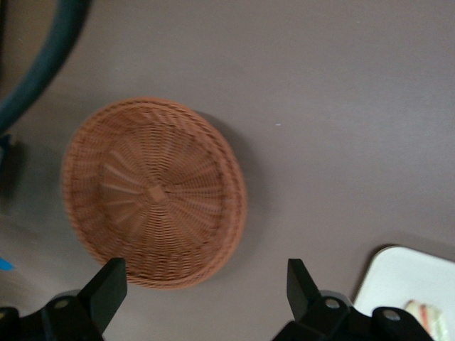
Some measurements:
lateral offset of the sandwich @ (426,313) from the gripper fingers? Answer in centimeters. The lateral offset of the sandwich @ (426,313) from the gripper fingertips is 30.3 cm to the right.
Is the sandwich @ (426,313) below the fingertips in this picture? Yes.
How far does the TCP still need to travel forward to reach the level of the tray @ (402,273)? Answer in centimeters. Depth-wise, along the approach, the tray @ (402,273) lies in front of the fingers by 21.8 cm.
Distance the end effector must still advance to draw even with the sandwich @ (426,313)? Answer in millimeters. Projected onto the approach axis, the distance from the fingertips to the sandwich @ (426,313) comes to 210 mm.
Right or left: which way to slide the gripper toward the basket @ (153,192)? With respect to the fingers, the basket @ (153,192) is located on the left.
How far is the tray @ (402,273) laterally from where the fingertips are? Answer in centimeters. To line the gripper up with the tray @ (402,273), it needs to move 26.8 cm to the right.
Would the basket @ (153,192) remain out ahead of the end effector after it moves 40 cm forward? no
